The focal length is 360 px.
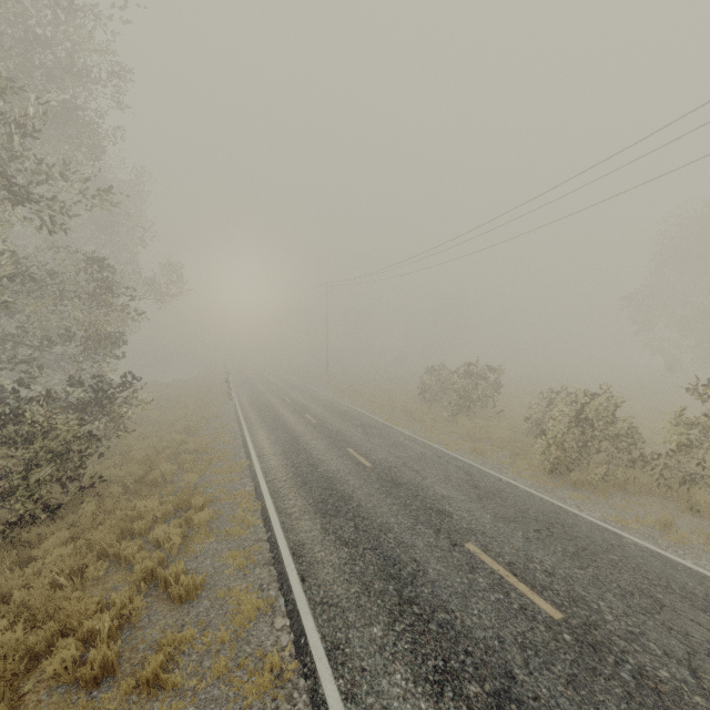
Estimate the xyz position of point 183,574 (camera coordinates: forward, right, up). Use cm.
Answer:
(702, -339, -433)

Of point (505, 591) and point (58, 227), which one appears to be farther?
point (58, 227)

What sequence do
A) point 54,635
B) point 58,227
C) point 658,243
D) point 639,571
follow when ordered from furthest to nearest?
1. point 658,243
2. point 58,227
3. point 639,571
4. point 54,635

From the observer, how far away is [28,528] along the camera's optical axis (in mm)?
8258

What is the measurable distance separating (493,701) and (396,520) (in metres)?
4.38

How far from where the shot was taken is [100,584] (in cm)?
711

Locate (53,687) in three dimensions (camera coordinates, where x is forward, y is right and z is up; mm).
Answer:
(4977, -4222, -4658)

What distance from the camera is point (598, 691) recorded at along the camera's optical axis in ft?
14.4

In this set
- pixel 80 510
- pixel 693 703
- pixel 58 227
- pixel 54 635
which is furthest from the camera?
pixel 58 227

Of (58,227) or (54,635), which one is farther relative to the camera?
(58,227)

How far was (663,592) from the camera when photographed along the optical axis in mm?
6113

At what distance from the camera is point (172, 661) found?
5273 millimetres

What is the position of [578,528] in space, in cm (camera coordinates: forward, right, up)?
(826, 520, -404)

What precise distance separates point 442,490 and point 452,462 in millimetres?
2788

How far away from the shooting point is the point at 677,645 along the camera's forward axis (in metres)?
5.04

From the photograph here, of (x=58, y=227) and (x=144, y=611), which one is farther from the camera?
(x=58, y=227)

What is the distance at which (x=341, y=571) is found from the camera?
6.90 metres

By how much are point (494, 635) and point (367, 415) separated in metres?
16.2

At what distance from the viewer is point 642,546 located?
24.9 ft

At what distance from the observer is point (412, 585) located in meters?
6.42

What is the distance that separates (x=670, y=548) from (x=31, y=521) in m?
14.6

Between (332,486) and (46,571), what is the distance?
21.8ft
